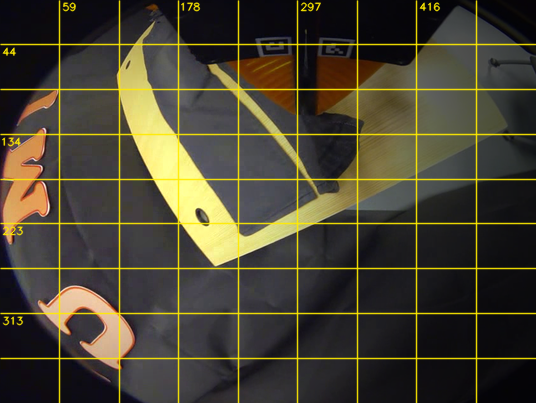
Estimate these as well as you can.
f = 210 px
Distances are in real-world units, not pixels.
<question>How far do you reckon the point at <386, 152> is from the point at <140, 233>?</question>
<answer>Approx. 64.7 cm.</answer>
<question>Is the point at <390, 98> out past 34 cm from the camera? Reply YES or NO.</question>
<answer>NO.</answer>
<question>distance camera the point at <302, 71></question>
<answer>Approx. 8.2 cm.</answer>
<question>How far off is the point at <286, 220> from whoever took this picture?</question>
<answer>Approx. 33.1 cm.</answer>
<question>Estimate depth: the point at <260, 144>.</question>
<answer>Approx. 30.3 cm.</answer>
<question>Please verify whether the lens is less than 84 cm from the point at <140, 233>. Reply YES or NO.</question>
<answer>YES.</answer>
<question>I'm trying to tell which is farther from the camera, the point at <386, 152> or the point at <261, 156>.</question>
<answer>The point at <261, 156>.</answer>
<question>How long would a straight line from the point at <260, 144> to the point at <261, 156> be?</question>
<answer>Approx. 2.2 cm.</answer>
